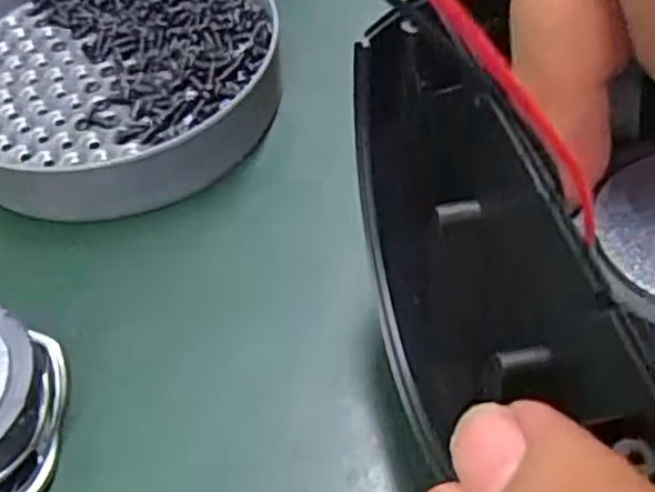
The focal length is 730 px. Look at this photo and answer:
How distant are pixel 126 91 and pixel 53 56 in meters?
0.038

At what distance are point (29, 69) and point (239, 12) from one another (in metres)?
0.072

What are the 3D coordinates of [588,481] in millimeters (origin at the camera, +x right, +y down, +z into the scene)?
(26, 23, 73)

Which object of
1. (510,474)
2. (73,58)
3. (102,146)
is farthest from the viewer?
(73,58)

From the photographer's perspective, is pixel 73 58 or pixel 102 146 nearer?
pixel 102 146

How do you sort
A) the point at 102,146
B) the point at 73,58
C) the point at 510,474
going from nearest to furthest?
the point at 510,474 < the point at 102,146 < the point at 73,58

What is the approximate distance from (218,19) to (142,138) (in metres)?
0.055

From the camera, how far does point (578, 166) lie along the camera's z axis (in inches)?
5.25

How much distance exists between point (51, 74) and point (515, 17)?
164mm

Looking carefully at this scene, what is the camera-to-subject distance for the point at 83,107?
0.230 metres

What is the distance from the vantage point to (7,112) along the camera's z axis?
23.1cm

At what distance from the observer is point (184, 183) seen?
0.703 ft

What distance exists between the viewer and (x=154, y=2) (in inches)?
10.03

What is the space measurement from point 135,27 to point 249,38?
40 millimetres

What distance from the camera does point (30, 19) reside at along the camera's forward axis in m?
0.259

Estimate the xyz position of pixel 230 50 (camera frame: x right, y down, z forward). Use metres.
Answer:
(-0.031, -0.061, 0.237)

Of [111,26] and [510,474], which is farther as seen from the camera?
[111,26]

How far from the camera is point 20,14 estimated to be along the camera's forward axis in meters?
0.262

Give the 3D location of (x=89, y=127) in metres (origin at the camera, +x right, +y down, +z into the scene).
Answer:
(-0.073, -0.036, 0.223)

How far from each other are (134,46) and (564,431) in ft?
0.665

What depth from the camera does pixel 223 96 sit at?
0.728ft

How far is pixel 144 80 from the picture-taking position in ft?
0.759
